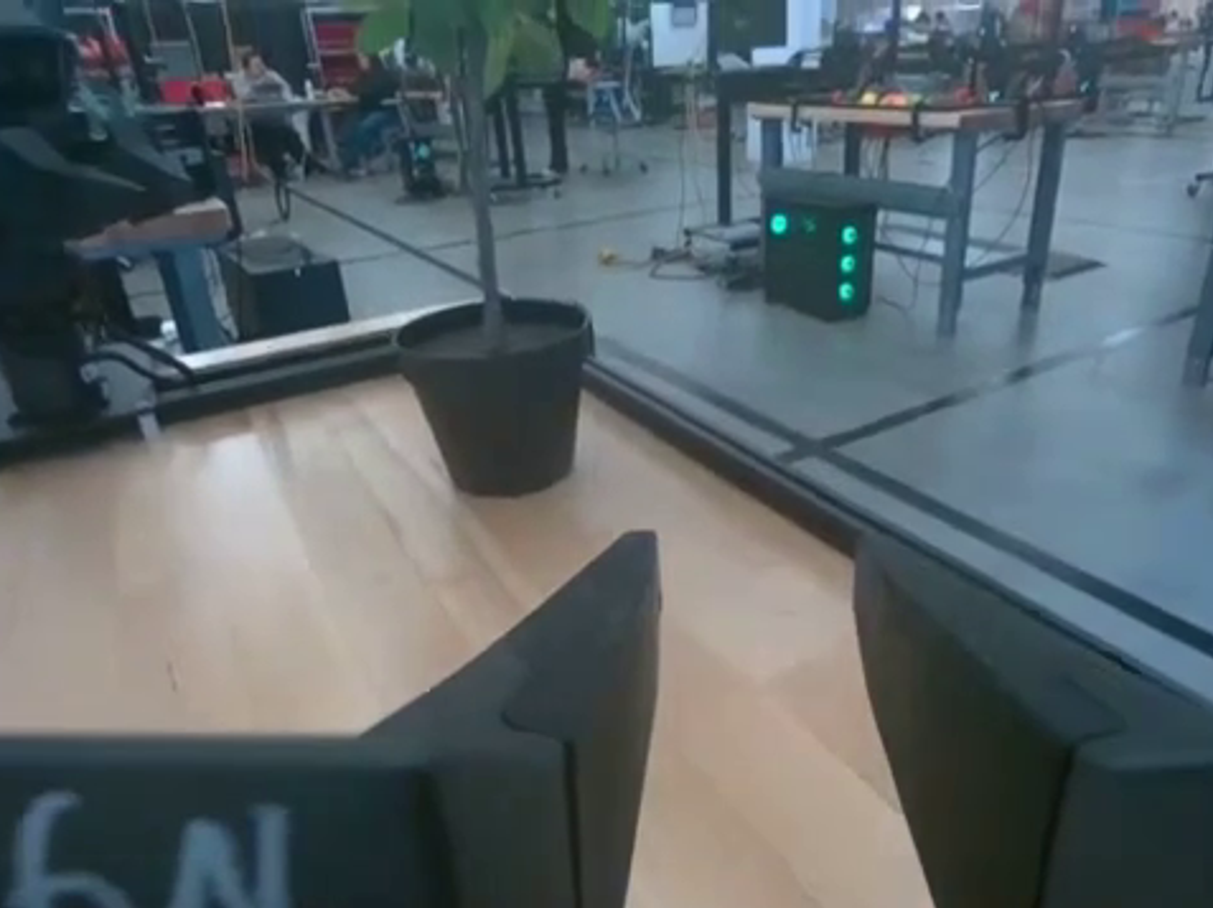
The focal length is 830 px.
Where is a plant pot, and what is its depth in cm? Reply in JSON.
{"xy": [497, 392], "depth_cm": 47.7}
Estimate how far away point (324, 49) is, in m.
4.71
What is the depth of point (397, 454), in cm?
57.6
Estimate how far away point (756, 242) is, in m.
4.00
